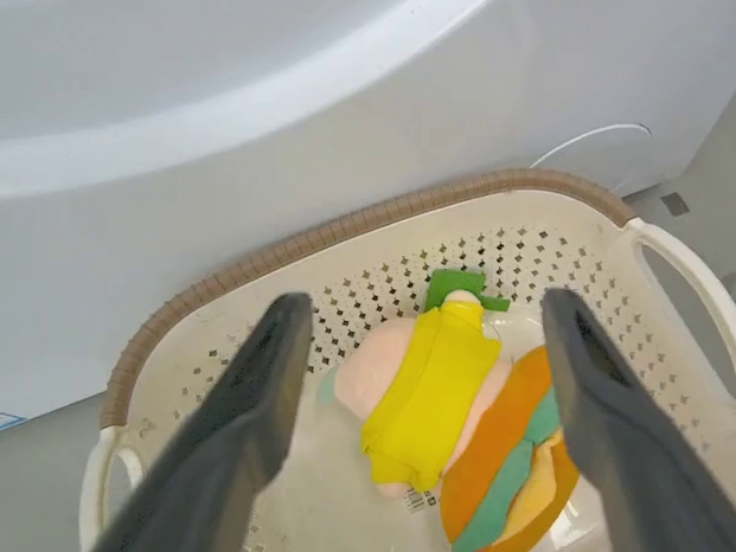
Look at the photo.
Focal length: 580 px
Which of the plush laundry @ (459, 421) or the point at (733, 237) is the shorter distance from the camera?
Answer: plush laundry @ (459, 421)
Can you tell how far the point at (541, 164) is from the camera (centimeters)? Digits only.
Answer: 34.9
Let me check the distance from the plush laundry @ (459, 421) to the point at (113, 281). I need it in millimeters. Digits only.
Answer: 206
